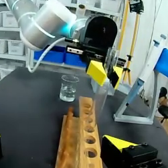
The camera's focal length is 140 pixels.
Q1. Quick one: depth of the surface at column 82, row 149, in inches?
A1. 8.2 inches

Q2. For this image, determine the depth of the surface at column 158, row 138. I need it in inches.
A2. 16.1 inches

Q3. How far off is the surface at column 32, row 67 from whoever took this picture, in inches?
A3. 76.3 inches

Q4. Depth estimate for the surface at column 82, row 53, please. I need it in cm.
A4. 28.4 centimetres

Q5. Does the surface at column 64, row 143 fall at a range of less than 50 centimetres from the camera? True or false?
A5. true

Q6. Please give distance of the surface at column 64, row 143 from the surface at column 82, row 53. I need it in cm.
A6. 19.3 centimetres

